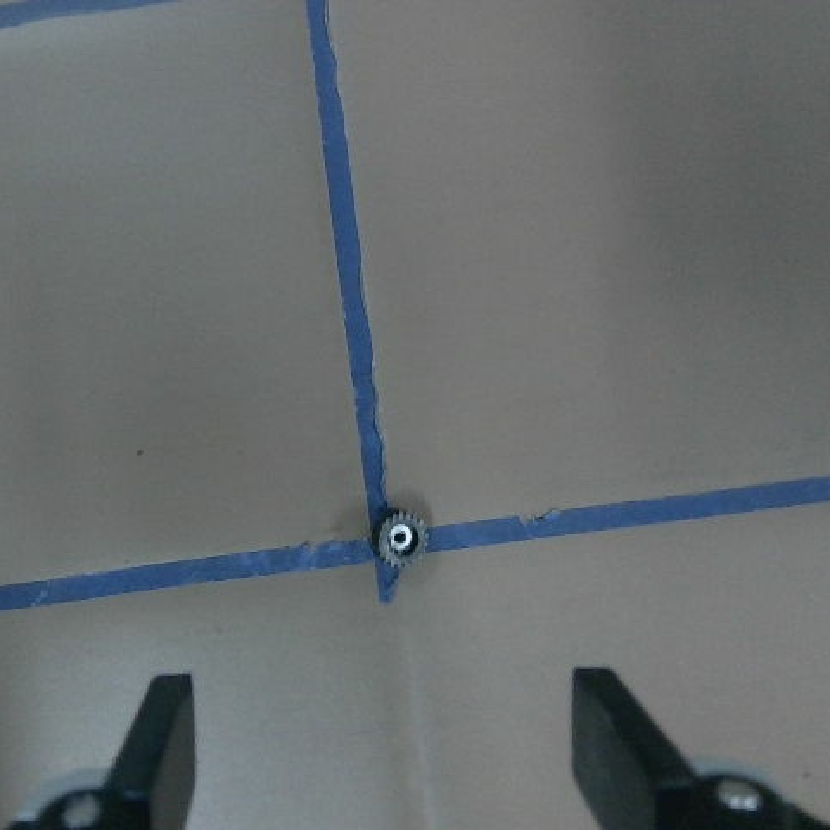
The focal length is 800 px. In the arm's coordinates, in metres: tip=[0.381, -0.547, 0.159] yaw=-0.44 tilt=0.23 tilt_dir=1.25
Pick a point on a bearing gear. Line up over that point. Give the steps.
Bearing gear: at (400, 542)
Going straight down, the gripper lands at: (363, 605)
Gap right in the picture ≈ 0.015 m
Gap up in the picture ≈ 0.025 m
Picture right, in the arm's axes = (cos(yaw), sin(yaw)) = (cos(-0.44), sin(-0.44)) = (0.905, -0.426)
Picture up, in the arm's axes = (-sin(yaw), cos(yaw)) = (0.426, 0.905)
Move = gap right × picture right + gap up × picture up = 0.015 × (0.905, -0.426) + 0.025 × (0.426, 0.905) = (0.024, 0.016) m
Goal = tip + move = (0.381, -0.547) + (0.024, 0.016) = (0.405, -0.531) m
Distance to move = √(0.024² + 0.016²) = 0.029 m
Lined up already (within 0.02 m)? 0.029 ≥ 0.02, so no
